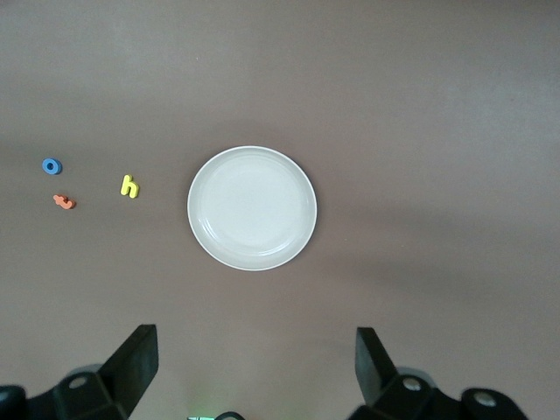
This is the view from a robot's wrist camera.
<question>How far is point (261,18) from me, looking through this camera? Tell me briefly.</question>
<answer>I'd estimate 471 millimetres.</answer>
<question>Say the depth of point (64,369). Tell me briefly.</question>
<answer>644 millimetres, roughly.</answer>
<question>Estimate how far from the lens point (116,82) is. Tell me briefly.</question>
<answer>501 millimetres, roughly.</answer>
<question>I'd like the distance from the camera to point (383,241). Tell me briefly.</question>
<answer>Estimated at 551 millimetres.</answer>
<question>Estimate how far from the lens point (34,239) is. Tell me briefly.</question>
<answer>Close to 574 millimetres.</answer>
